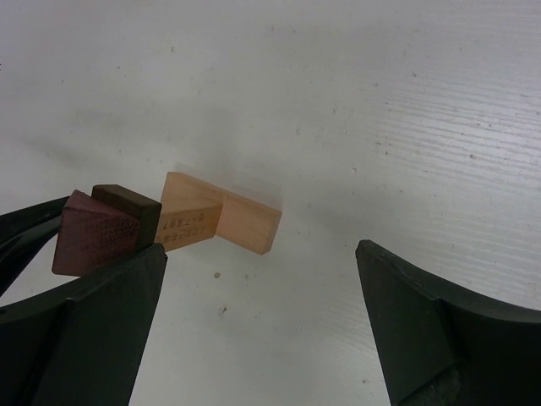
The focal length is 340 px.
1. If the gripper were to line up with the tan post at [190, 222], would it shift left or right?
Left, as far as I can tell.
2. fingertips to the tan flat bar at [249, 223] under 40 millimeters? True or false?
false
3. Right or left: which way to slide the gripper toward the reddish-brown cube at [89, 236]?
For the reddish-brown cube at [89, 236], it's left.
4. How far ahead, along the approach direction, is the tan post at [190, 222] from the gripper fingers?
Something like 0.037 meters.
